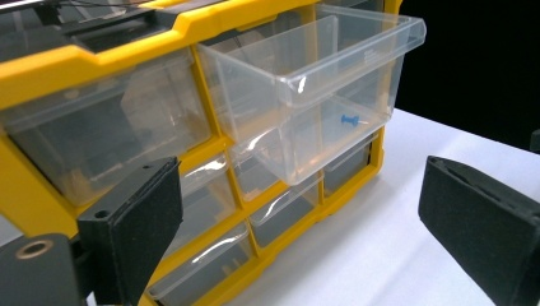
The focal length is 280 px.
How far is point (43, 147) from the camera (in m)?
0.164
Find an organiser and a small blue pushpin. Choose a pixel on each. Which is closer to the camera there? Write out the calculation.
Organiser: at (302, 79), depth ≈ 13.3 cm
Small blue pushpin: at (353, 120), depth ≈ 20.3 cm
Comparison: 13.3 < 20.3
Answer: organiser
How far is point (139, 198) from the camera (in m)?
0.071
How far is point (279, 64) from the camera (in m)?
0.214
